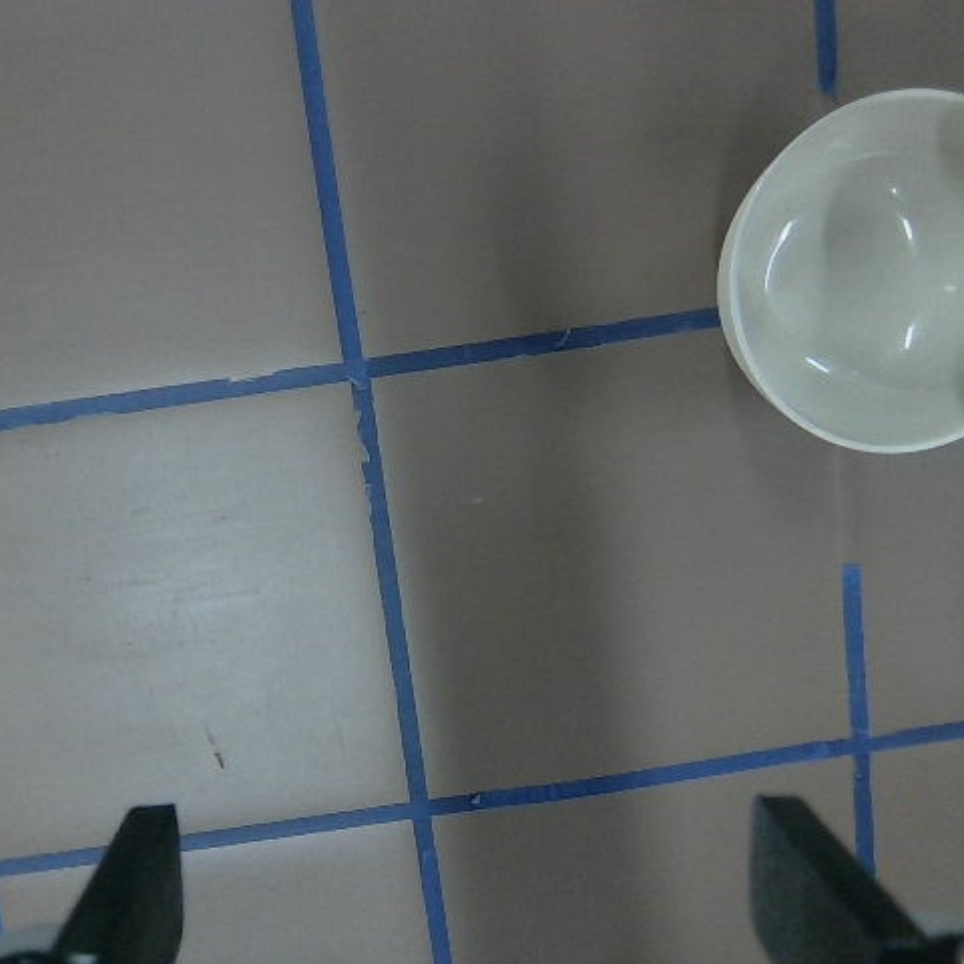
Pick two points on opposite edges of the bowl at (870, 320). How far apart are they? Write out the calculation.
Physical size ≈ 14.7 cm
Opposite edges: (856, 101), (881, 450)
Size in the image = sqrt((881 - 856)^2 + (450 - 101)^2) = 350 px
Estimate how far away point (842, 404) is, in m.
0.451
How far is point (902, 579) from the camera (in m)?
0.488
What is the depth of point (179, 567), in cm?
47.7
